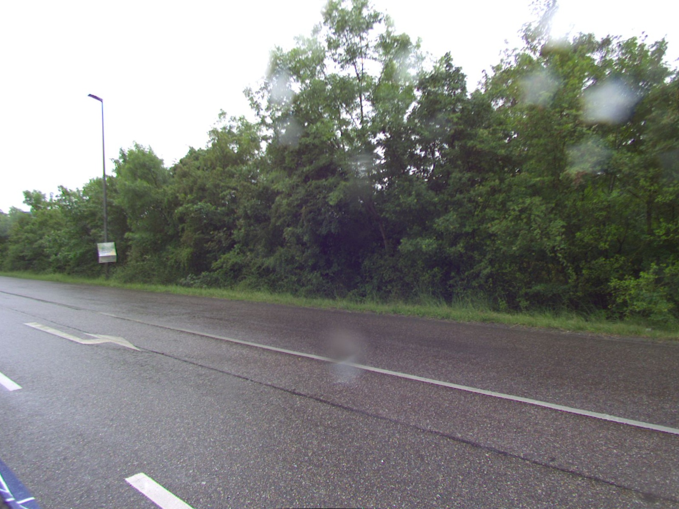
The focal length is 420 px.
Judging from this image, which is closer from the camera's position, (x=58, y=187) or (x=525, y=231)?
(x=525, y=231)

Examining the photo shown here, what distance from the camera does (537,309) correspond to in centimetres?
977

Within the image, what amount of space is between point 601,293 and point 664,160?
3.14 metres

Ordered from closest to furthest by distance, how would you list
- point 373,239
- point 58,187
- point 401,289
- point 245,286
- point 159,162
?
point 401,289 < point 373,239 < point 245,286 < point 159,162 < point 58,187

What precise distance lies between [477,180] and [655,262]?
469cm

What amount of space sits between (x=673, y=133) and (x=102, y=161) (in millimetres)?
24729

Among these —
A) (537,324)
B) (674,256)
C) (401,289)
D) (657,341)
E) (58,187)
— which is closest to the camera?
(657,341)

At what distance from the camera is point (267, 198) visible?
56.2 ft

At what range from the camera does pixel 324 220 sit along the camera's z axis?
14.0m

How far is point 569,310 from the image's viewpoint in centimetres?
1017

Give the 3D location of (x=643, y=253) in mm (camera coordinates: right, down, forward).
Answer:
(6366, -33, 9064)

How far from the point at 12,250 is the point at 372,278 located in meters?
35.3

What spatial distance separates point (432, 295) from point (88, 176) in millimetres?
27362

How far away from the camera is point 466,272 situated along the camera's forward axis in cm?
1230

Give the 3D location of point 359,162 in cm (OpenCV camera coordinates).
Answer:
(56, -257, 1215)

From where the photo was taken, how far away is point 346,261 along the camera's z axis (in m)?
14.2

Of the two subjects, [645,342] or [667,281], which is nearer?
[645,342]

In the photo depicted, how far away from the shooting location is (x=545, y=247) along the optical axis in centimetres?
953

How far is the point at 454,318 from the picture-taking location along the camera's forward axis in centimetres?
932

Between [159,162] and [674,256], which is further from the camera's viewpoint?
[159,162]

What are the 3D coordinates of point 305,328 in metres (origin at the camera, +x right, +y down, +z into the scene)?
(-1.14, 2.39, 14.09)

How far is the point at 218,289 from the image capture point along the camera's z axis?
1806cm

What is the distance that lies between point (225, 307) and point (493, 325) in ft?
24.5
